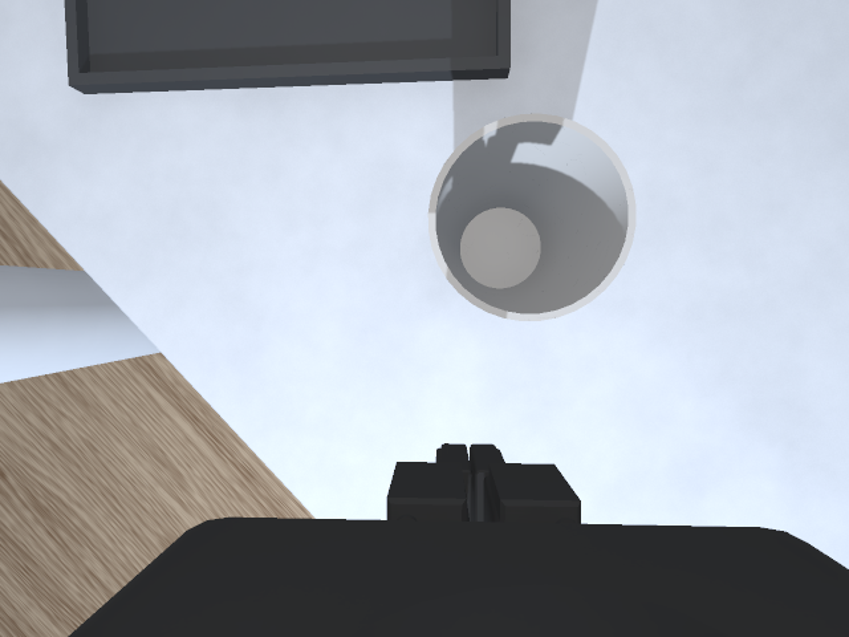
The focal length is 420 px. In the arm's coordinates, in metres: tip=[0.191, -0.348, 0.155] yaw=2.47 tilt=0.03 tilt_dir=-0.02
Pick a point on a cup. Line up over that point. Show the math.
Cup: at (532, 216)
Spot straight below the gripper: (459, 391)
Gap right in the picture ≈ 0.045 m
Gap up in the picture ≈ 0.112 m
Picture right, in the arm's axes = (cos(yaw), sin(yaw)) = (cos(2.47), sin(2.47)) = (-0.783, 0.622)
Picture up, in the arm's axes = (-sin(yaw), cos(yaw)) = (-0.622, -0.783)
Move = gap right · picture right + gap up · picture up = 0.045 · (-0.783, 0.622) + 0.112 · (-0.622, -0.783) = (-0.105, -0.060) m
New position = tip + move = (0.191, -0.348) + (-0.105, -0.060) = (0.086, -0.408) m
Distance to move = √((-0.105)² + (-0.060)²) = 0.121 m
Lined up to begin with (within 0.02 m)? 0.121 ≥ 0.02, so no
